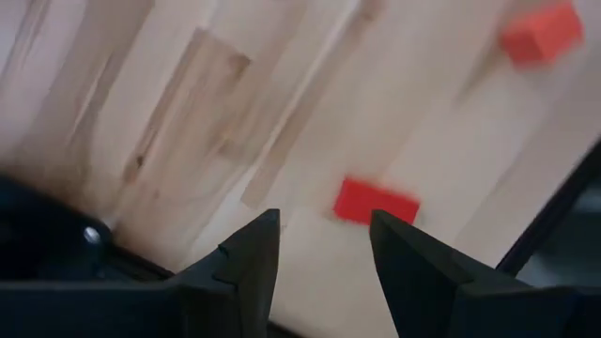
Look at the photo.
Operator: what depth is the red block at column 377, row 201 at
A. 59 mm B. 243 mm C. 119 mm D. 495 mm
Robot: B.
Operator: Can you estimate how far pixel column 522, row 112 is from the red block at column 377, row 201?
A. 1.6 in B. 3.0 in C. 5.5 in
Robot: C.
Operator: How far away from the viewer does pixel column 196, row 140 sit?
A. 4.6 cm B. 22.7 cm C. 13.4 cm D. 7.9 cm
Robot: B.
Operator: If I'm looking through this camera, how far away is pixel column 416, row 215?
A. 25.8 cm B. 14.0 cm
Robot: A.
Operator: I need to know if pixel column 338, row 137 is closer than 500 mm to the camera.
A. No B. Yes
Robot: B.
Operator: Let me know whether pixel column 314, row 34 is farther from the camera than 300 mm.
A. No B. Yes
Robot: A.
